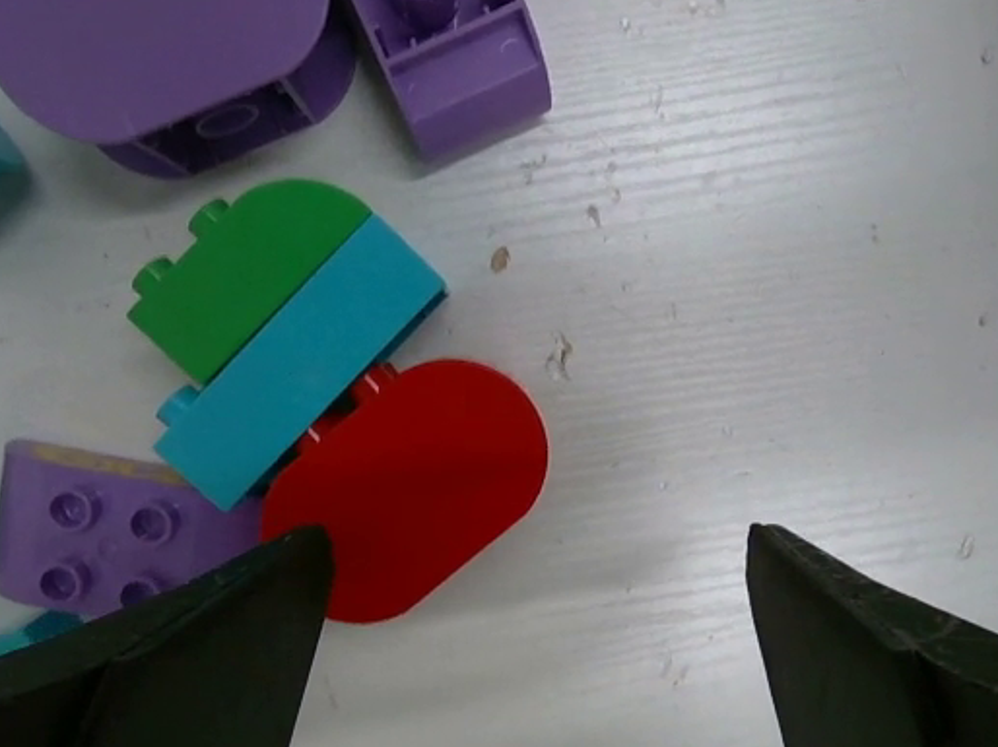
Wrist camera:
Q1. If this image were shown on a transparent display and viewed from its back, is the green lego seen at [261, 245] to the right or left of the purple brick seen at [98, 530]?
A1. left

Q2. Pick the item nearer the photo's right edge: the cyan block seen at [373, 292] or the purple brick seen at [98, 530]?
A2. the cyan block

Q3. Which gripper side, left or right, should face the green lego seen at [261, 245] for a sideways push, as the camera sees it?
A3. left

